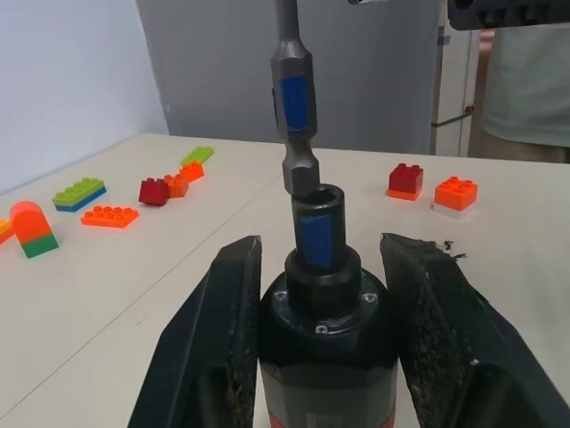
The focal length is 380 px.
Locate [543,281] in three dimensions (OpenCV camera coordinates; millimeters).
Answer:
(196, 51, 282)

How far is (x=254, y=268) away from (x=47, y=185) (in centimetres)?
59.8

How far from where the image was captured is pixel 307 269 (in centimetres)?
7.8

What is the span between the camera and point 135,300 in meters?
0.307

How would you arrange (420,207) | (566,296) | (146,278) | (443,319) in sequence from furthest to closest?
1. (420,207)
2. (146,278)
3. (566,296)
4. (443,319)

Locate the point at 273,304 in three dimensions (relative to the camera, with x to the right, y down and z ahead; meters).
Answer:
(-0.003, 0.020, 0.085)

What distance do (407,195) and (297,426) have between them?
1.167ft

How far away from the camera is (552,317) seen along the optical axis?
25.2 cm

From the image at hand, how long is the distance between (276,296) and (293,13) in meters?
0.060

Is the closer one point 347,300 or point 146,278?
point 347,300

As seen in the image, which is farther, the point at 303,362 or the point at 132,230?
the point at 132,230

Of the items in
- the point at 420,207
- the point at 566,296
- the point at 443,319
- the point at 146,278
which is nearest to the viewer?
the point at 443,319

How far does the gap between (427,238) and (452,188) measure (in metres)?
0.064

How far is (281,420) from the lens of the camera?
0.295 feet

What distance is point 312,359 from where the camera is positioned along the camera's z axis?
7.6cm

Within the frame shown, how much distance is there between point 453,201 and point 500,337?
0.335 m

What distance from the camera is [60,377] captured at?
0.807 ft

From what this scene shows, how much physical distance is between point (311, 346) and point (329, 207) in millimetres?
28

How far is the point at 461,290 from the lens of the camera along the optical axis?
0.067 metres

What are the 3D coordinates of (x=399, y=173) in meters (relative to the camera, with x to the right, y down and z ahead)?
(0.125, -0.044, 0.412)

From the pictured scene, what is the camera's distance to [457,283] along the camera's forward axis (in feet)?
0.224

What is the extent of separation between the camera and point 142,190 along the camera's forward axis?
45.5 cm

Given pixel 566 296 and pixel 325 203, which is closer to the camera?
pixel 325 203
